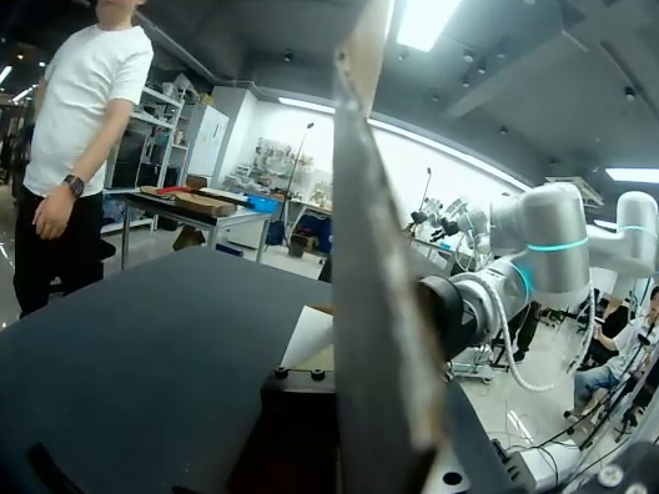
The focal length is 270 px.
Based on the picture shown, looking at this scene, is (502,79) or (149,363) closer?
(149,363)

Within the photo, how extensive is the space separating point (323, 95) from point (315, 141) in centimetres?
88.2

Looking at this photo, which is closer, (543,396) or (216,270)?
(216,270)

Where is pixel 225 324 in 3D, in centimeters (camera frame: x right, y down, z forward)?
(-17.8, 13.0, 40.7)

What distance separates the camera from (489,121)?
3707mm

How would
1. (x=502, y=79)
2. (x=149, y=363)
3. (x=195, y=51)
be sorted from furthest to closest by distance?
(x=195, y=51) > (x=502, y=79) > (x=149, y=363)

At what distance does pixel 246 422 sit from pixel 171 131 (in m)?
3.472

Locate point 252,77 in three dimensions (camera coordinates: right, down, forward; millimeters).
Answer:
(-1446, -3086, 3944)

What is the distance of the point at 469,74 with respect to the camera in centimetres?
255.1

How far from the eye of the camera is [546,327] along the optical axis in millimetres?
3359

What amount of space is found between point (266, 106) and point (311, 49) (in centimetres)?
151.2

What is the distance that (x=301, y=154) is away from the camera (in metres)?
4.559

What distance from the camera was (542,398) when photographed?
4.569ft

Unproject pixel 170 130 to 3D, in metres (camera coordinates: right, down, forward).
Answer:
(-2.017, -1.465, 2.628)

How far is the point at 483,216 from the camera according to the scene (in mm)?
1295

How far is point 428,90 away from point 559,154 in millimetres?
2844

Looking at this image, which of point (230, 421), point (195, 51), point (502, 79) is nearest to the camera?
point (230, 421)

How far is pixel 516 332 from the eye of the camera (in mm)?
1739

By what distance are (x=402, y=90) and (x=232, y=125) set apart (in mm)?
3022

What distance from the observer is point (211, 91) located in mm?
3820

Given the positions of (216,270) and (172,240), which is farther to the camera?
(172,240)

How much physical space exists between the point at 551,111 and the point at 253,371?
4395 mm

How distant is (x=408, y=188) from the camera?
4619mm
